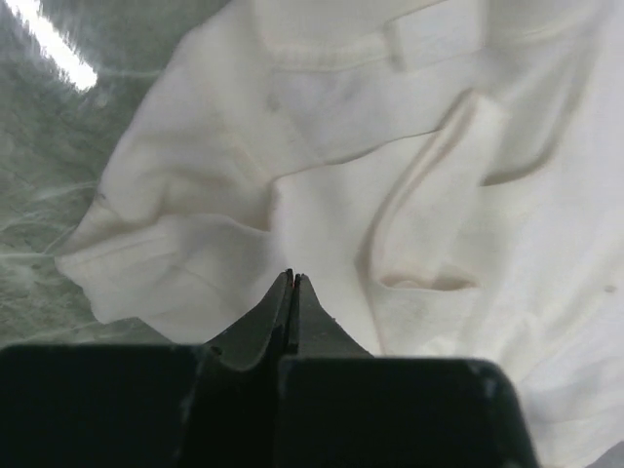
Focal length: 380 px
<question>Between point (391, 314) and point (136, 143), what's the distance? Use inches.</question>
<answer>5.9</answer>
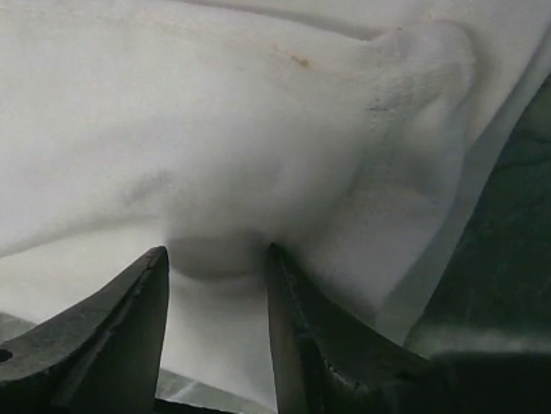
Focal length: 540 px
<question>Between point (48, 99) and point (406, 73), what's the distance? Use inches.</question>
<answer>3.5</answer>
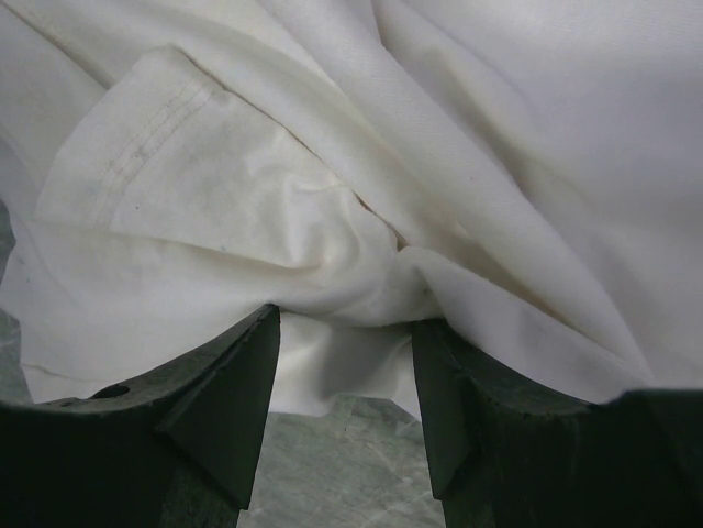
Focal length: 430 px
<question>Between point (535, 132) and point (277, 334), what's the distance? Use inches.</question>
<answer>3.9</answer>
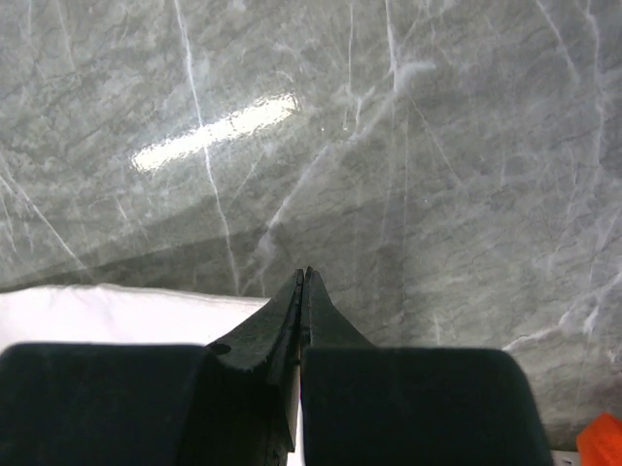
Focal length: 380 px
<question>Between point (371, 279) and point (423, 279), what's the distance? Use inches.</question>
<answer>1.3</answer>
